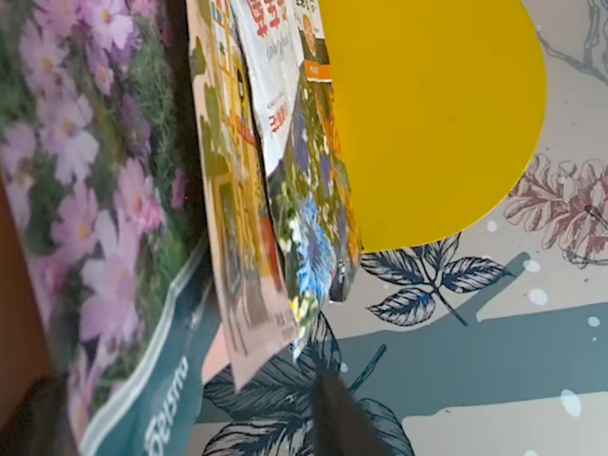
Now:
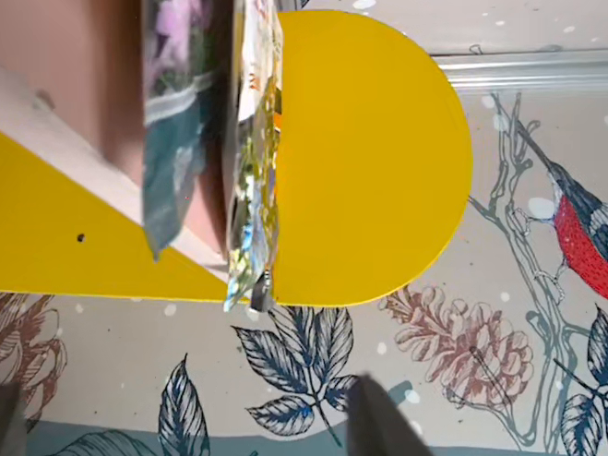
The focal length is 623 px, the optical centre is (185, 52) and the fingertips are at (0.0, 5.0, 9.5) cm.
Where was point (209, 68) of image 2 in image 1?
[189, 253]
